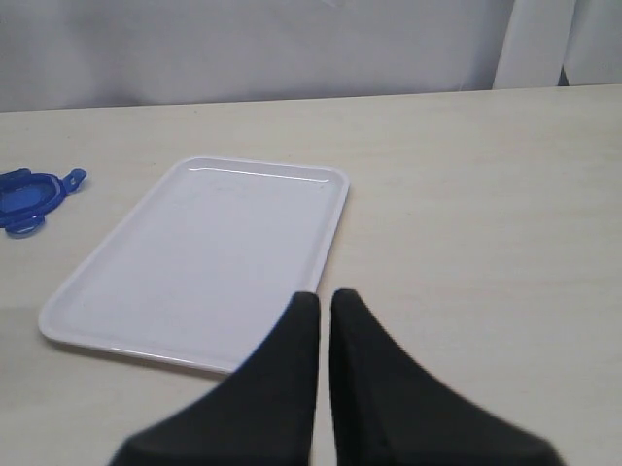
Input: From where this photo was taken, how far away is the point at (538, 372)? No need to be exact. Write numbers in words.
Output: Twelve inches.
Input: Guess how far the point at (450, 395) is from the lens. No need to be exact. Write numbers in words.
Output: Three inches.
Input: Estimate the distance between the camera and the point at (293, 229). No need to be exact. Write numbers in words.
Output: Seventeen inches.
